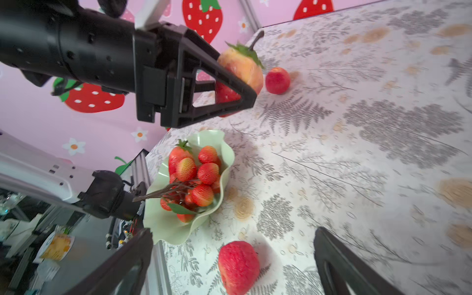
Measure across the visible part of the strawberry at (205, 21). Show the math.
Actual span ≈ 15.5 cm
Opposite edges: (185, 21), (222, 21)
Span in the image = 222 − 185 = 37 px
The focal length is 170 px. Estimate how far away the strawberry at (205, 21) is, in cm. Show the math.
Depth = focal length × actual span ÷ span in the image = 170 × 15.5 ÷ 37 = 71.2 cm
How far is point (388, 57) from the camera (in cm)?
29.1
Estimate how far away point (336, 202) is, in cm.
21.6
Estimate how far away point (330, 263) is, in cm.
8.0
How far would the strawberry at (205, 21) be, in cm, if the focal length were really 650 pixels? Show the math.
Depth = focal length × actual span ÷ span in the image = 650 × 15.5 ÷ 37 = 272.3 cm
